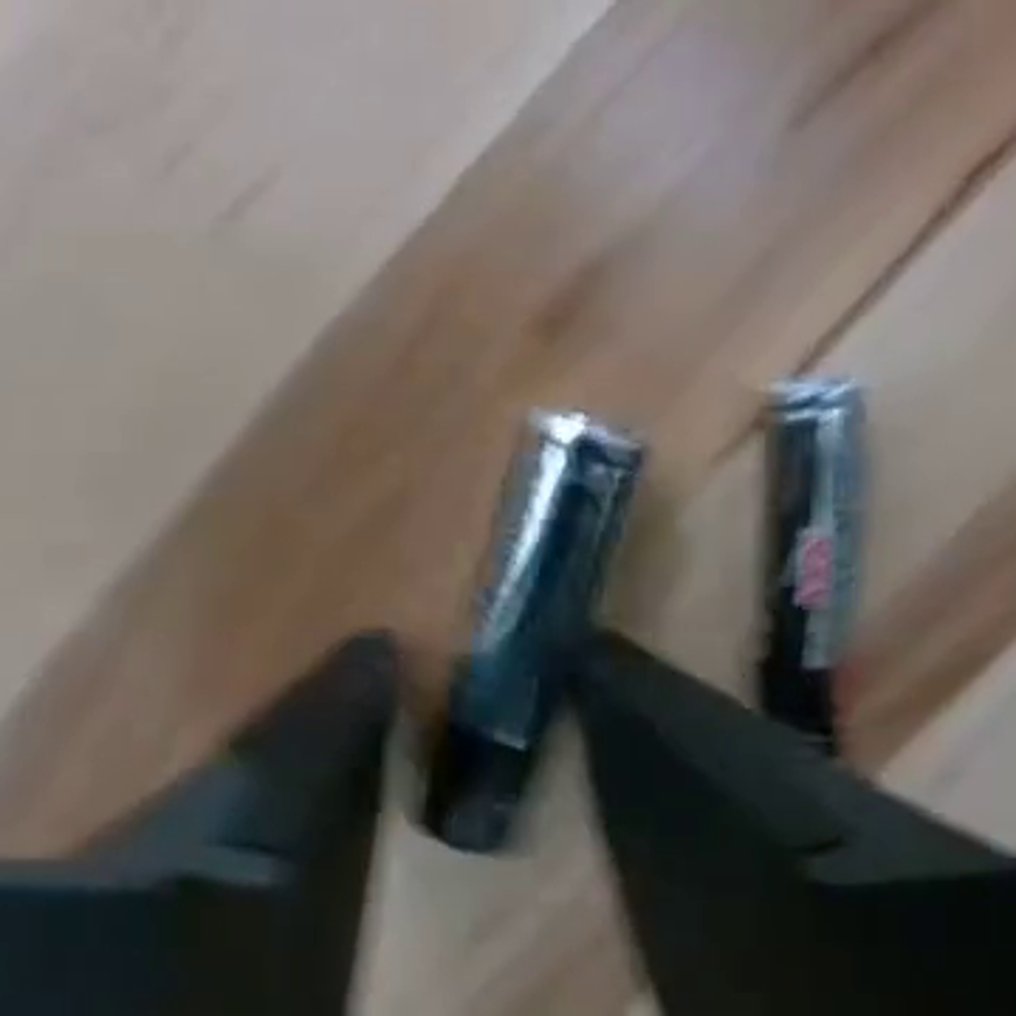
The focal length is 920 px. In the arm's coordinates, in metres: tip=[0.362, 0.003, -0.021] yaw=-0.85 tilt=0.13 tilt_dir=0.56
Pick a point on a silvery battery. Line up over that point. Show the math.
Silvery battery: at (531, 565)
Where the gripper would land: (495, 674)
Error right in the image ≈ 0.002 m
Error up in the image ≈ 0.017 m
Image right, in the arm's axes = (cos(yaw), sin(yaw)) = (cos(-0.85), sin(-0.85)) = (0.660, -0.751)
Image up, in the arm's axes = (-sin(yaw), cos(yaw)) = (0.751, 0.660)
Move = error right × image right + error up × image up = 0.002 × (0.660, -0.751) + 0.017 × (0.751, 0.660) = (0.014, 0.010) m
Target = tip + move = (0.362, 0.003) + (0.014, 0.010) = (0.376, 0.013) m
Distance to move = √(0.014² + 0.010²) = 0.017 m
Lined up already (within 0.02 m)? 0.017 < 0.02, so yes
